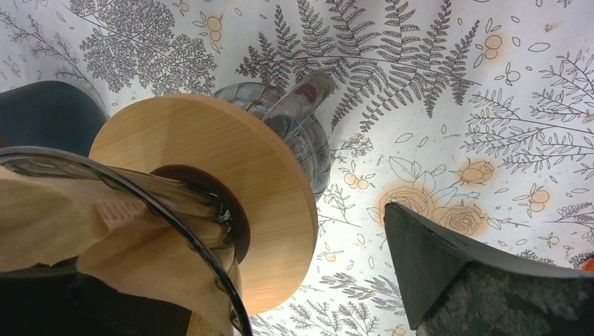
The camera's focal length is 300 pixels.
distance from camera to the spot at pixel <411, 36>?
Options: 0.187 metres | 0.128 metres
0.187 metres
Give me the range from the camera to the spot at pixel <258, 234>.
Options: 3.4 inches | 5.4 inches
5.4 inches
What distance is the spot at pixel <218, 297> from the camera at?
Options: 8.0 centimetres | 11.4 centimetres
8.0 centimetres
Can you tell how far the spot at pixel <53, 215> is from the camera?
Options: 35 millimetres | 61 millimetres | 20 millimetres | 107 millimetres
61 millimetres
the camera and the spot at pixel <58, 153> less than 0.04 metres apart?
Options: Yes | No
No
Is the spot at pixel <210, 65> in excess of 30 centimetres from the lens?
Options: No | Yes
No
